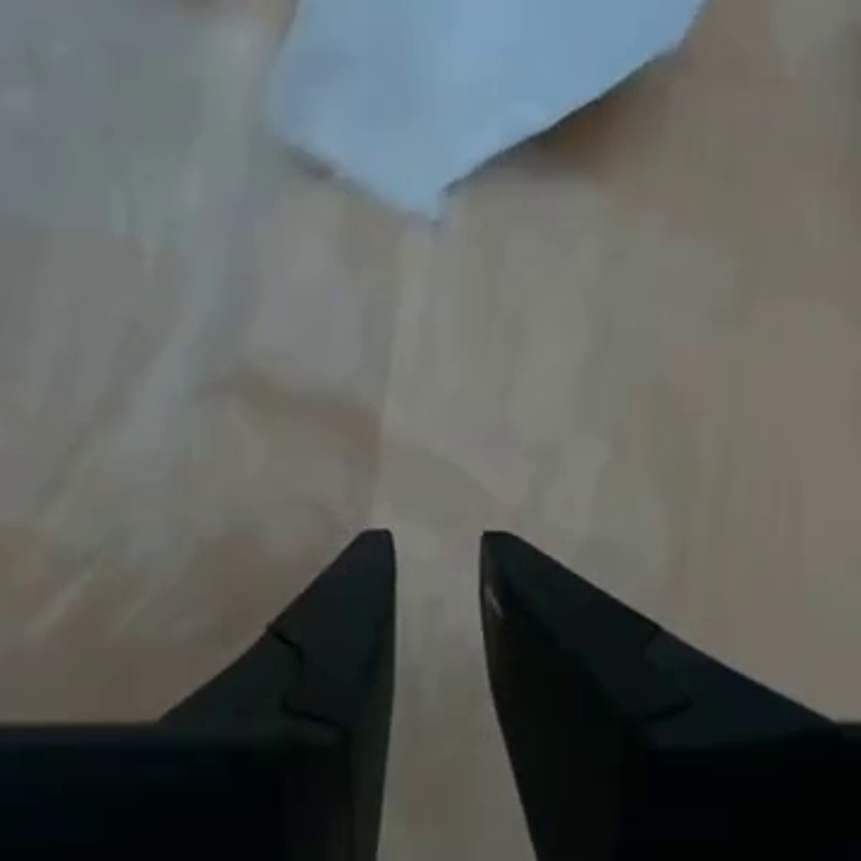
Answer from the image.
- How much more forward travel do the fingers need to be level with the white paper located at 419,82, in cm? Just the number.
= 7.6
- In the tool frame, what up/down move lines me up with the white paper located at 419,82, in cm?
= 7.0 up
